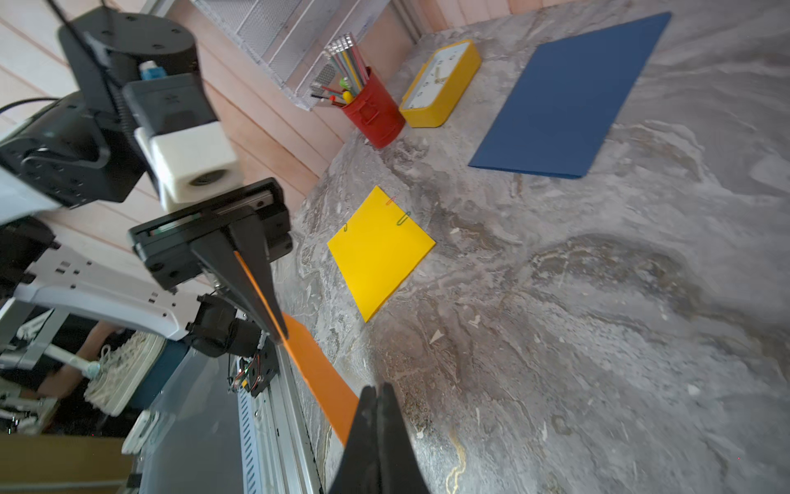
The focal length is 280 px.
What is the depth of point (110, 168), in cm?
21.2
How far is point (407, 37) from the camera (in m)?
0.724
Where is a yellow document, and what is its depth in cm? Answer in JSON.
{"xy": [379, 245], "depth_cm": 46.5}
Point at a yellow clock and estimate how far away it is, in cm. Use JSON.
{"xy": [442, 79], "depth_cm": 48.6}
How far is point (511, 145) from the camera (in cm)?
37.6
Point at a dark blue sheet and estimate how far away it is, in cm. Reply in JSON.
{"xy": [555, 119], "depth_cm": 34.8}
